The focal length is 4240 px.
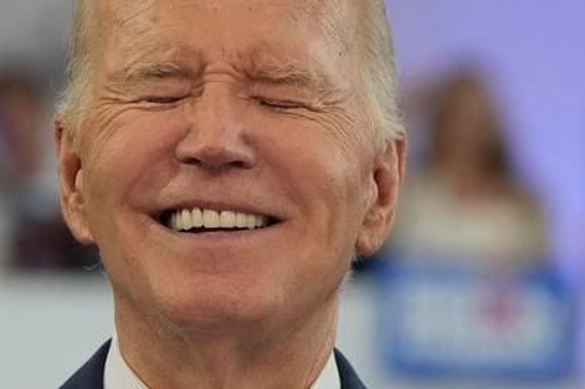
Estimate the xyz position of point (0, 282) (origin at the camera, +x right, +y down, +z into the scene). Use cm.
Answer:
(-79, 24, 1147)

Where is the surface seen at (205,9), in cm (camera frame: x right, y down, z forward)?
(-8, -18, 409)

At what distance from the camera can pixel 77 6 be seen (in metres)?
4.44

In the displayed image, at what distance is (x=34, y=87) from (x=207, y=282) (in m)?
10.7

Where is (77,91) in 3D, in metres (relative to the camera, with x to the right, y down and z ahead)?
(-0.22, -0.11, 4.33)

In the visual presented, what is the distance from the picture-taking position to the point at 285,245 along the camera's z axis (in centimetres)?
406

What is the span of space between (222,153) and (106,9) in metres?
0.34

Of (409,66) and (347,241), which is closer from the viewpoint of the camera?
(347,241)

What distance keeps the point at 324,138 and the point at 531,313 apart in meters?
7.10

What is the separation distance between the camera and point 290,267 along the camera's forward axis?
4066 millimetres

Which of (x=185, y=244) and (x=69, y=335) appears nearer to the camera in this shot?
(x=185, y=244)

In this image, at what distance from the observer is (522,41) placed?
20.7 metres

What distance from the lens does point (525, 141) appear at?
2015cm

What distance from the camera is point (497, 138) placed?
1251 cm

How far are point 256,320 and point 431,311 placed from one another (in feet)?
23.1

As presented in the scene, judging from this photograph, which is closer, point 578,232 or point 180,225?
point 180,225

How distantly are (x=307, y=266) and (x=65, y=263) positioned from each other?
8132mm

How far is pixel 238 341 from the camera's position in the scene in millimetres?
4170

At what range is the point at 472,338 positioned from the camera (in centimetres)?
1112

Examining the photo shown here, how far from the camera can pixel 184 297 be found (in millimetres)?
4021

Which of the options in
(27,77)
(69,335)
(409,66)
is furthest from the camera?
(409,66)

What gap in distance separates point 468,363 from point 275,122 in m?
7.05

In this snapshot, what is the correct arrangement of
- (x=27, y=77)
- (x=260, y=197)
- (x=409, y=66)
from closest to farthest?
(x=260, y=197), (x=27, y=77), (x=409, y=66)
